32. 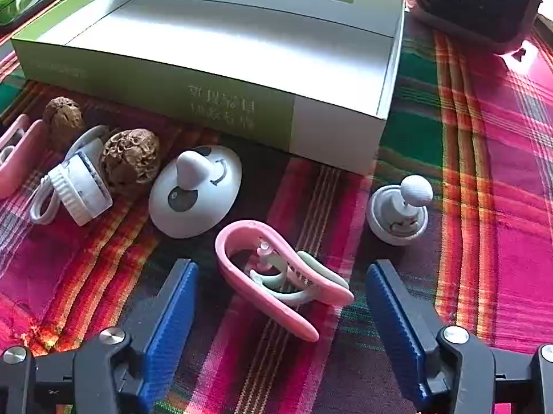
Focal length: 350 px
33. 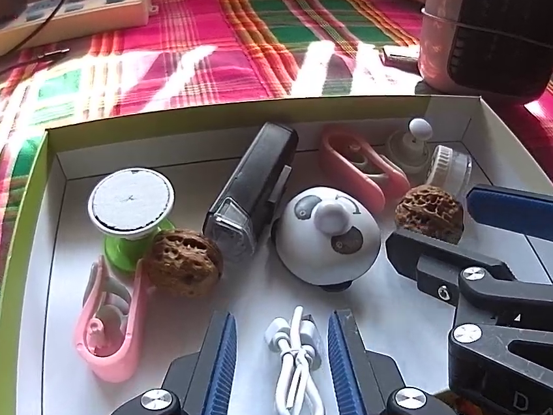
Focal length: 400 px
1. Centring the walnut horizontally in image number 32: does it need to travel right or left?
right
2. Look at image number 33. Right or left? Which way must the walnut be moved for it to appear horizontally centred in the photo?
right
